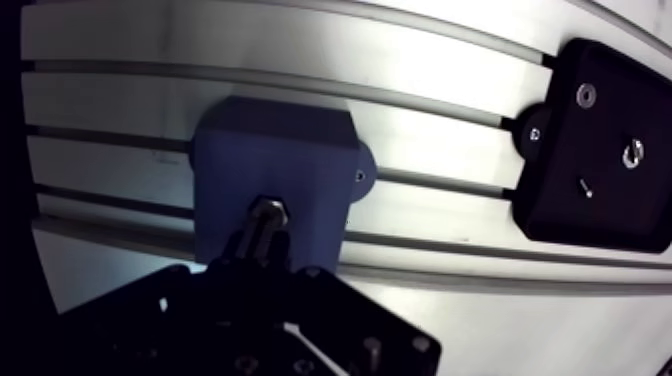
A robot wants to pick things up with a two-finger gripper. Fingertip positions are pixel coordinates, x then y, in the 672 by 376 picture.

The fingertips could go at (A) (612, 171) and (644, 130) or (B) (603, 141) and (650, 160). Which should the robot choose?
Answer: A

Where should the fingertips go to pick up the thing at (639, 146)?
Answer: [[618, 176], [640, 126]]

